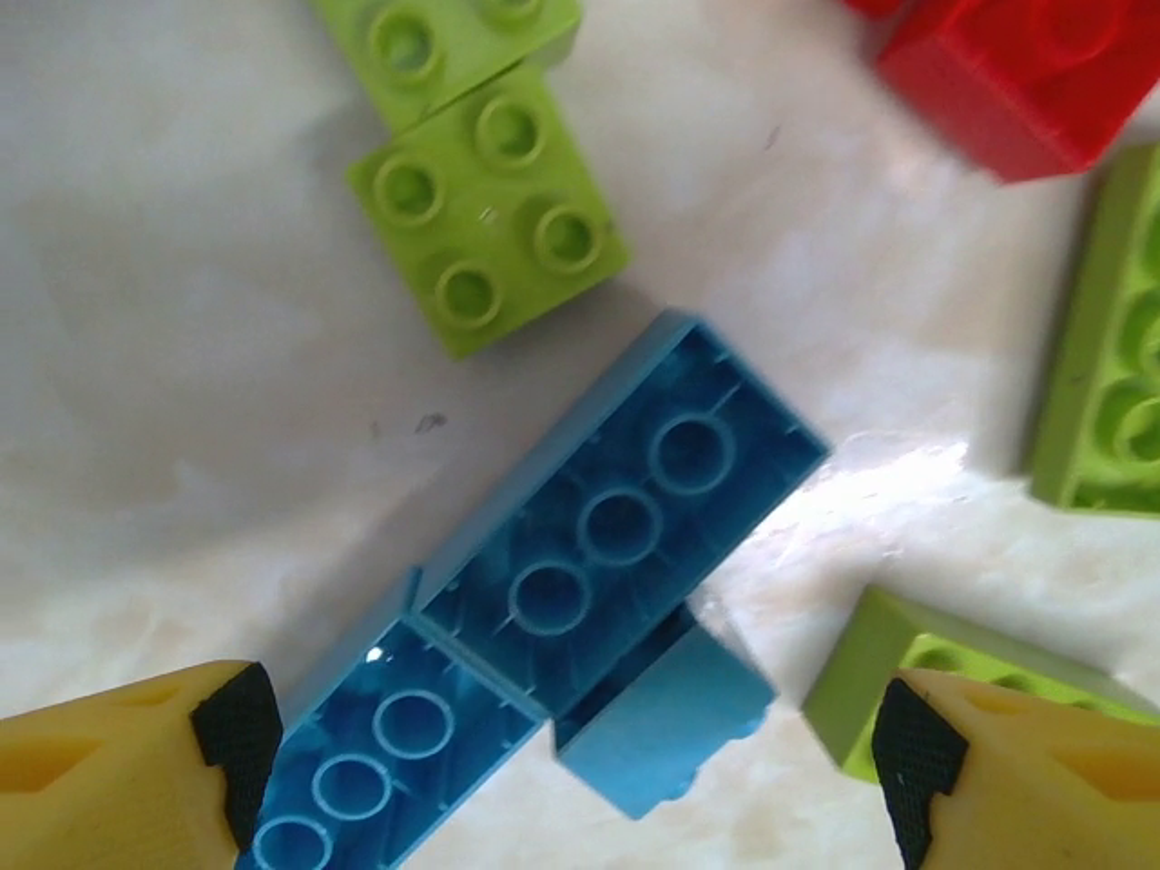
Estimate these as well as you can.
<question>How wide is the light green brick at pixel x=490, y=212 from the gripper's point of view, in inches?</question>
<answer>roughly 1.2 inches</answer>
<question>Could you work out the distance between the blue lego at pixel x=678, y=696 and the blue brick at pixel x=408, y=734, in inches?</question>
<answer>roughly 1.8 inches</answer>
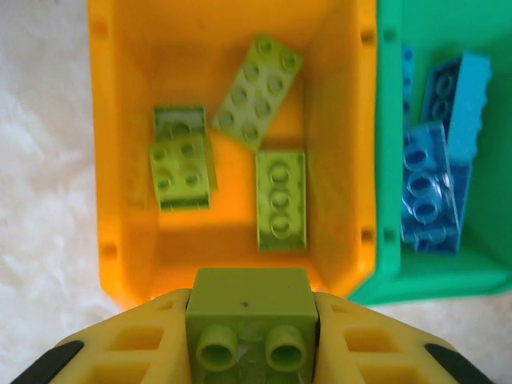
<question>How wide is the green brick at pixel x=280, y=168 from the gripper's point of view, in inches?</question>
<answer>roughly 1.2 inches</answer>
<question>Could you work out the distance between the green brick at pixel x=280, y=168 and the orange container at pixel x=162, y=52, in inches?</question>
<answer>roughly 4.1 inches</answer>
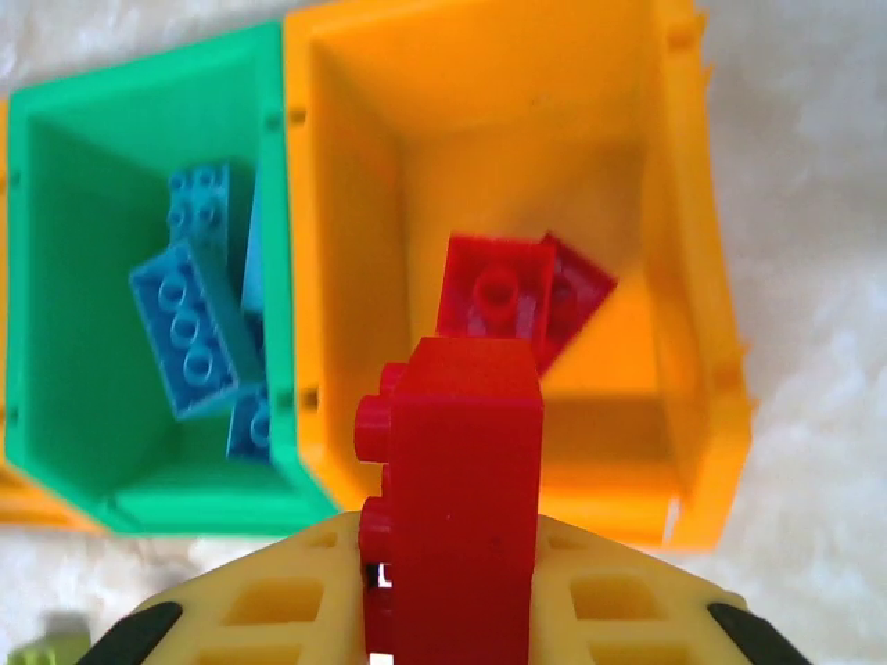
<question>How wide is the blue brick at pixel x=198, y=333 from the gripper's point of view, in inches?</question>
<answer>roughly 1.4 inches</answer>
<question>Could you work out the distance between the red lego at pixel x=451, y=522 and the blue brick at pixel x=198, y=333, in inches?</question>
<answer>roughly 7.0 inches</answer>
